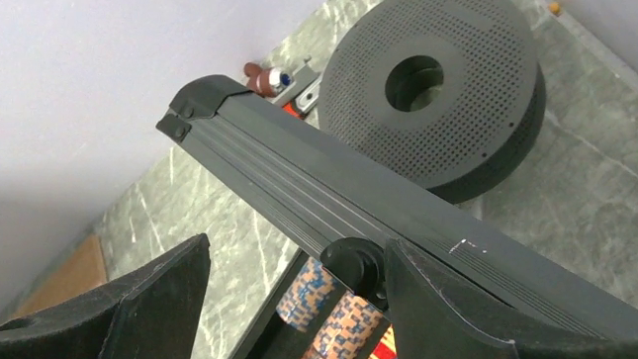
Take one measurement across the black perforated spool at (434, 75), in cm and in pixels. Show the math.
Physical size ≈ 20.1 cm
Endpoints: (352, 29), (536, 133)
Apparent size = √((536 − 352)² + (133 − 29)²) = 211 px
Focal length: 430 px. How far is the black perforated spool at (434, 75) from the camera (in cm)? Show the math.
Distance = focal length × physical size / apparent size = 430 × 20.1 / 211 = 41.0 cm
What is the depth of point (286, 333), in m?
0.420
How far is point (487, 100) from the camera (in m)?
0.340
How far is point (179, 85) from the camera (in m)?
0.585
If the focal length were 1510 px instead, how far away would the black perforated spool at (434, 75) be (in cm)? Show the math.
Distance = focal length × physical size / apparent size = 1510 × 20.1 / 211 = 143.8 cm
